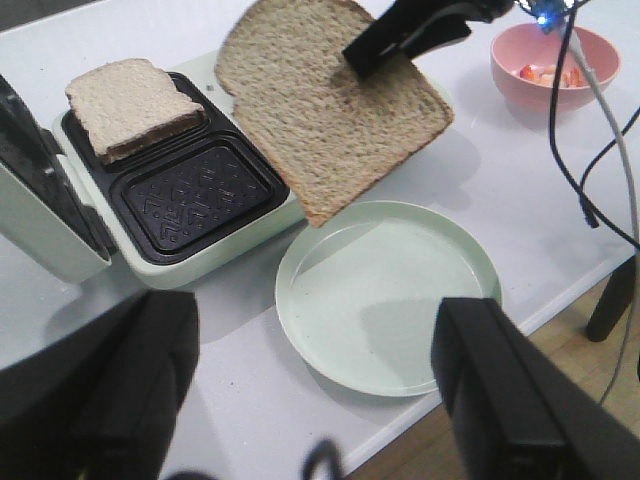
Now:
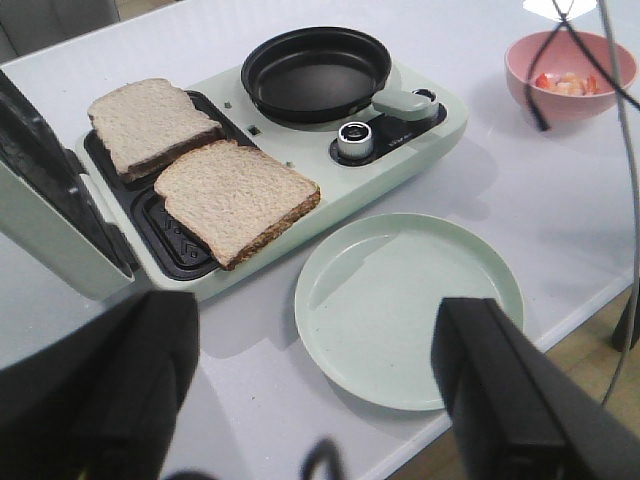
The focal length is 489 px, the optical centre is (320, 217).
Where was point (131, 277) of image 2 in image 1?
[108, 261]
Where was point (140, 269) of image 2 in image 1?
[118, 253]
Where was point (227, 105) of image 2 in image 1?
[210, 88]
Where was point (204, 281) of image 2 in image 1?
[183, 266]
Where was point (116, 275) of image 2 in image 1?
[93, 259]
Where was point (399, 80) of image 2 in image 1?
hidden
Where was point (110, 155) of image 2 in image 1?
[88, 136]
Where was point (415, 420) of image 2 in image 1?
[392, 406]
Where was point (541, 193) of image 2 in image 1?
[522, 184]
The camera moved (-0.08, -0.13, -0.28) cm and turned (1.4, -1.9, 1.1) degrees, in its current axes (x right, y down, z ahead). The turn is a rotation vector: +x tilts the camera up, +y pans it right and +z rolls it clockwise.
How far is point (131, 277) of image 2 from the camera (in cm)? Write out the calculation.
In image 1: (108, 261)
Lens distortion: small
Corrected for the turn = (108, 261) rotated by (-1.4, 1.9, -1.1) degrees = (127, 276)
Disparity in x = 127 - 131 = -4 px, too small to triangulate
Estimated depth ~ 35.6 cm
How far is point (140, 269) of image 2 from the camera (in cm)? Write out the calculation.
In image 1: (118, 253)
Lens distortion: small
Corrected for the turn = (118, 253) rotated by (-1.4, 1.9, -1.1) degrees = (137, 268)
Disparity in x = 137 - 140 = -3 px, too small to triangulate
Estimated depth ~ 40.7 cm
